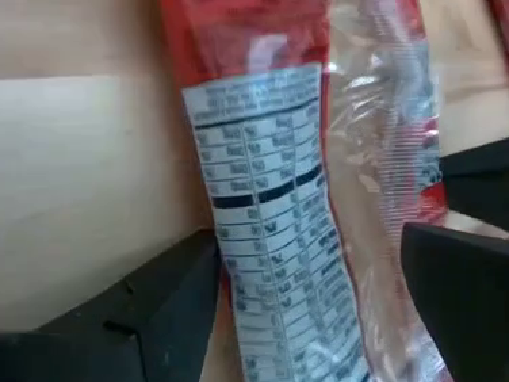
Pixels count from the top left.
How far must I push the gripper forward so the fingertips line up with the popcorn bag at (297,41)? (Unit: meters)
Roughly 0.014 meters.
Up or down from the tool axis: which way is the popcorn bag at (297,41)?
Up.
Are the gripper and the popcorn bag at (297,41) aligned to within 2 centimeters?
no
